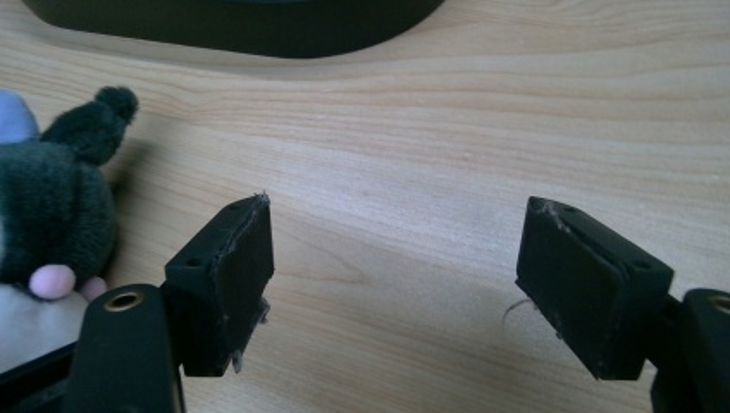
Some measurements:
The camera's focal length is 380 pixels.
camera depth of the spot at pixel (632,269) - 6 cm
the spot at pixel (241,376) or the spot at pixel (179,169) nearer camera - the spot at pixel (241,376)
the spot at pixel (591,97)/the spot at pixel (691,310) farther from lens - the spot at pixel (591,97)
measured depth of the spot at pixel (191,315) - 7 cm
